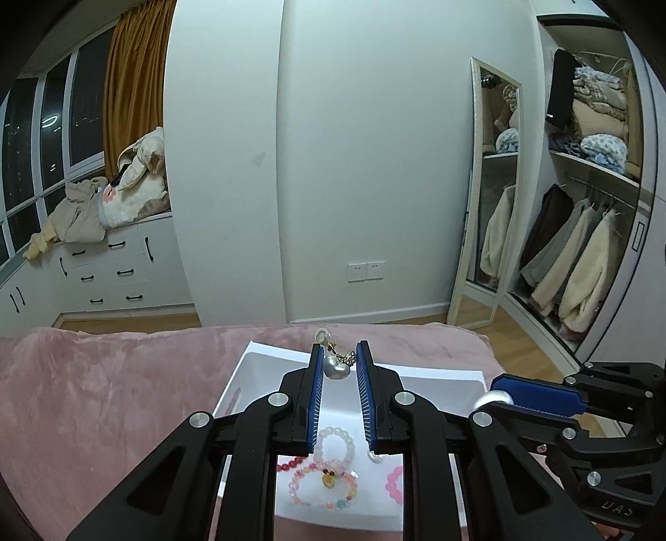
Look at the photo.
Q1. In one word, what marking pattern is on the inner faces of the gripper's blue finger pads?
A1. Ridges

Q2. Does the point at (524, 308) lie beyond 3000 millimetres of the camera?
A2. No

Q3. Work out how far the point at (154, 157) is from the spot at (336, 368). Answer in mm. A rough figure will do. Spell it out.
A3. One thousand one hundred eighty-one millimetres

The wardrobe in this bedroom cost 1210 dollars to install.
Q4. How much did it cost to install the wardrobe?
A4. Installing the wardrobe cost 1210 dollars.

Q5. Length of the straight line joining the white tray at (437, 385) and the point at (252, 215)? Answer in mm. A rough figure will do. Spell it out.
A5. Seven hundred fifty-seven millimetres

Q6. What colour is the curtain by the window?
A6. Golden brown

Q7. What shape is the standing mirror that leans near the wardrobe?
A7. The mirror is a tall, narrow rectangle.

